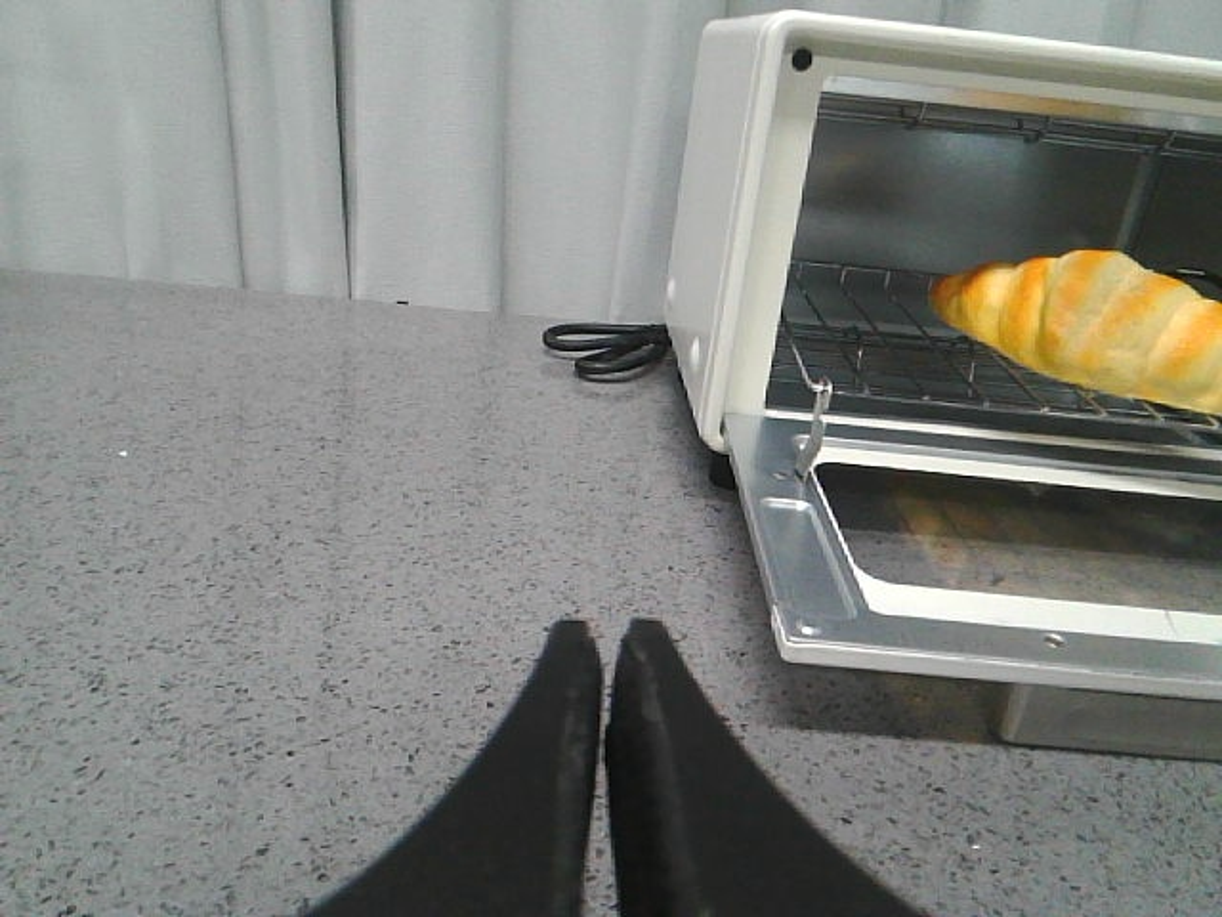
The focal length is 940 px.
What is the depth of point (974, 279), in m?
0.425
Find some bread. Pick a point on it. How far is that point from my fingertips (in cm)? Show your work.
Where the fingertips would meet: pixel (608, 688), depth ≈ 11.6 cm
Bread: pixel (1093, 319), depth ≈ 37.6 cm
Ahead = object depth - fingertip depth = 37.6 - 11.6 = 26.0 cm
Right of the fingertips ≈ 19.1 cm
Down from the fingertips ≈ -7.3 cm
Distance = sqrt(ahead^2 + right^2 + down^2) = sqrt(26.0^2 + 19.1^2 + (-7.3)^2) = 33.1 cm
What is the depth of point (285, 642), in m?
0.304
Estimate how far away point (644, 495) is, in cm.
42.8
